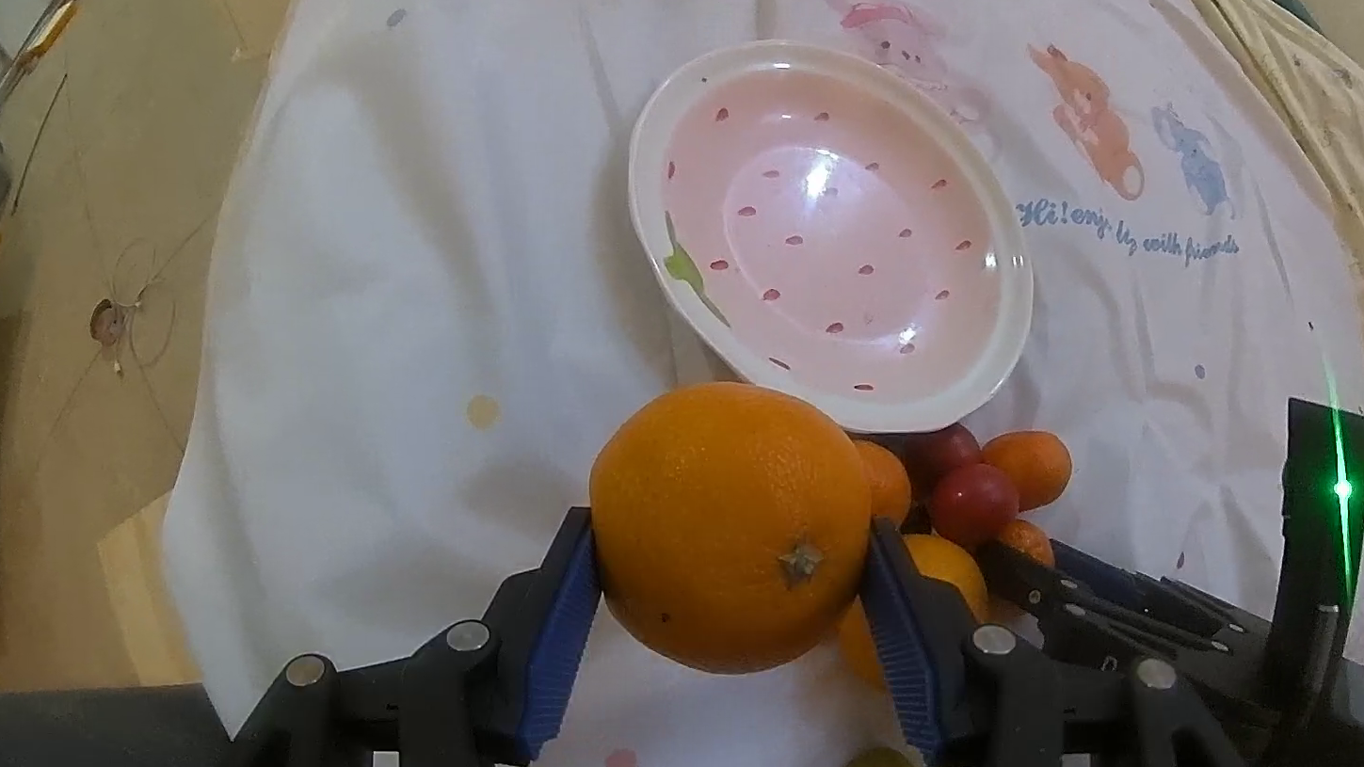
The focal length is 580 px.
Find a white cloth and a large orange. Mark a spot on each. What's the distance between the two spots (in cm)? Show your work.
White cloth: pixel (425, 245), depth ~ 18.1 cm
Large orange: pixel (728, 496), depth ~ 9.8 cm
Difference across the image ~ 12.7 cm
Depth difference = 18.1 - 9.8 = 8.3 cm
Straight-line distance = sqrt(difference across the image**2 + depth difference**2) = sqrt(12.7**2 + 8.3**2) = 15.2 cm
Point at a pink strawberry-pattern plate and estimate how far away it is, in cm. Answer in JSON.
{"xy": [827, 228], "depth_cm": 26.1}
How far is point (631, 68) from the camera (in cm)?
24.1
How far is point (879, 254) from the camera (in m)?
0.27
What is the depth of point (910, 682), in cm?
7.6
